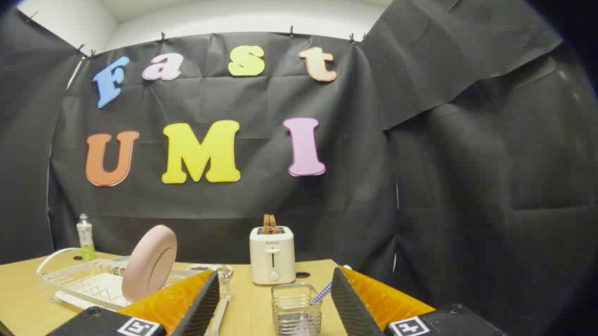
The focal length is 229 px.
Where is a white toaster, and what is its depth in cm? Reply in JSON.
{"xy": [272, 254], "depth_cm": 55.8}
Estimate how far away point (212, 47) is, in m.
0.998
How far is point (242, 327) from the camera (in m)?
0.319
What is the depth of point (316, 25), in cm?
115.4
